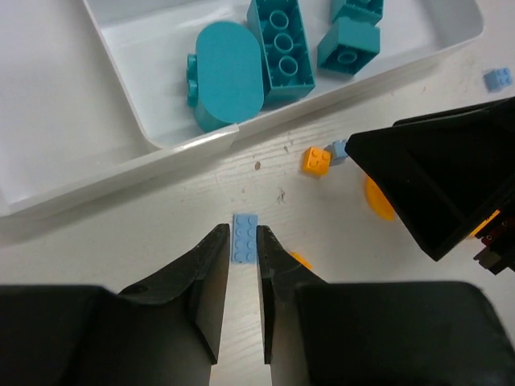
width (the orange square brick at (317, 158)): 1.8 centimetres
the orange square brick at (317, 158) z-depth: 21.6 centimetres
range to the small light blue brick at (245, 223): 20.8 centimetres
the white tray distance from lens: 19.0 centimetres
